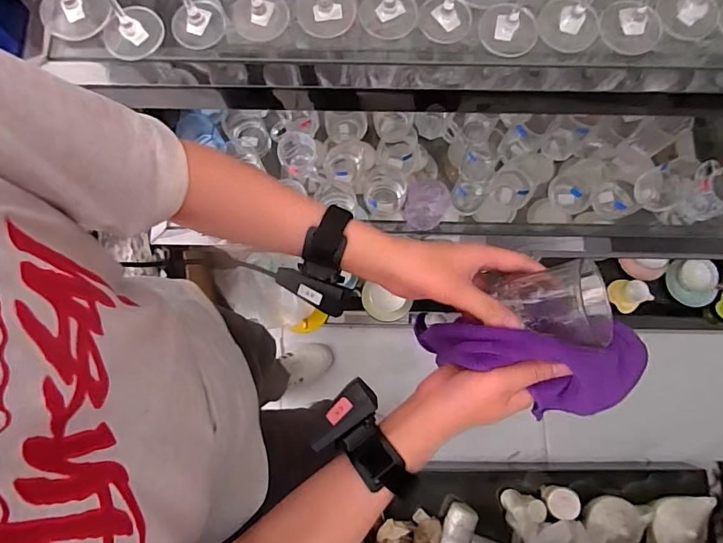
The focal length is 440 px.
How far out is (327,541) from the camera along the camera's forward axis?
337mm

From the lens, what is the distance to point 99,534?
0.765 feet

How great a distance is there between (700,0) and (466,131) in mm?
400

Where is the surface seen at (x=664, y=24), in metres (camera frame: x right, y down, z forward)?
(0.356, -0.289, 0.528)

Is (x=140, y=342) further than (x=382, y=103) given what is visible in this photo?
No

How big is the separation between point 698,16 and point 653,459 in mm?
1271

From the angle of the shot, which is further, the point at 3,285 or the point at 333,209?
the point at 333,209

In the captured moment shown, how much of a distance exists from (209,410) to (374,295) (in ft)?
2.72

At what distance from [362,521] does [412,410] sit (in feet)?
0.31

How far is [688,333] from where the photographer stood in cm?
136.3

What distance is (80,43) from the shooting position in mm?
533

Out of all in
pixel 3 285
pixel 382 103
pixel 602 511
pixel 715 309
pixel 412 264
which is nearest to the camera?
pixel 3 285

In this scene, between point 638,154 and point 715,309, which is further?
point 715,309

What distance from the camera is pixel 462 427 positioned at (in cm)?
36.8

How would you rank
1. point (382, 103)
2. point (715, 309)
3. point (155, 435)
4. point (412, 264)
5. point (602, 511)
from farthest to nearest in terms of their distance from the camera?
point (715, 309), point (602, 511), point (382, 103), point (412, 264), point (155, 435)

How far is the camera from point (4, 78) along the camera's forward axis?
0.25 metres

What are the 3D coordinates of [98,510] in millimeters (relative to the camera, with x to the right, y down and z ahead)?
(-142, 129, 236)

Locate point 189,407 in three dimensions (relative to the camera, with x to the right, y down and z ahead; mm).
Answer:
(-149, 117, 381)

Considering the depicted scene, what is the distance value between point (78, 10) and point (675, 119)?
2.847ft

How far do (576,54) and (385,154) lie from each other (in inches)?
15.54

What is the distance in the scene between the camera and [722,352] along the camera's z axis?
1.30m

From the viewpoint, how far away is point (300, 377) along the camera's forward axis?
50.16 inches

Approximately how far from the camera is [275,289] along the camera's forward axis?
3.691 feet
